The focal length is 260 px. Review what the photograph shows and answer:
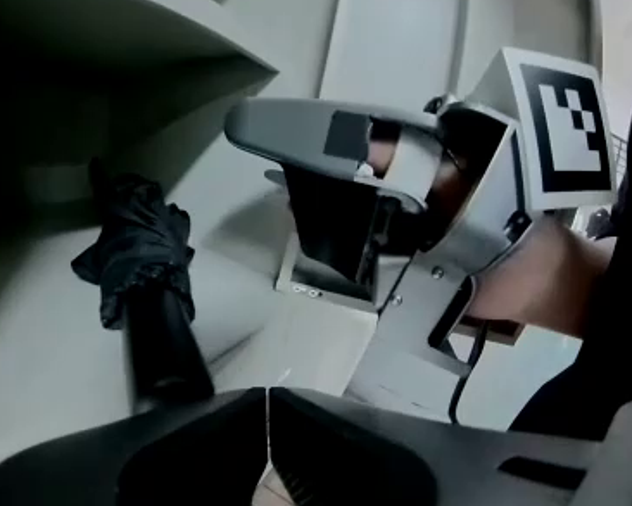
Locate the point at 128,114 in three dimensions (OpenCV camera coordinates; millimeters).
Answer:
(-265, -210, 296)

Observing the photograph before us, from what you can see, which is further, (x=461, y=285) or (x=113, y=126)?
(x=113, y=126)

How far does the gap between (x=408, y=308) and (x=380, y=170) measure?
0.07m

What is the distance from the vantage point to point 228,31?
14.0 cm

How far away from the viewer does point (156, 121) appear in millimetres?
282

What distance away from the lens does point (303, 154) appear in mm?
111

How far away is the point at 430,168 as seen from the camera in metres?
0.10

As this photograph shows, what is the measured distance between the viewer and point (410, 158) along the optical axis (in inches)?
4.09

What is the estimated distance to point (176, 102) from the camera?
10.38 inches

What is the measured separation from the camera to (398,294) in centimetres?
12.5

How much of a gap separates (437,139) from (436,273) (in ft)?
0.18

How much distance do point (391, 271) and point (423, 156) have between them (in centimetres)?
5.3

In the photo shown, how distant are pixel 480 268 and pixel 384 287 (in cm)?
4.5

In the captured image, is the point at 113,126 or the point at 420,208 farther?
the point at 113,126

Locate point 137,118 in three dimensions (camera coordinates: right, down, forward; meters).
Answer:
(-0.244, -0.197, 0.292)

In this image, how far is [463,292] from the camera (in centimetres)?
11.3

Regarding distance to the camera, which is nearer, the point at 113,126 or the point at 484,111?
the point at 484,111
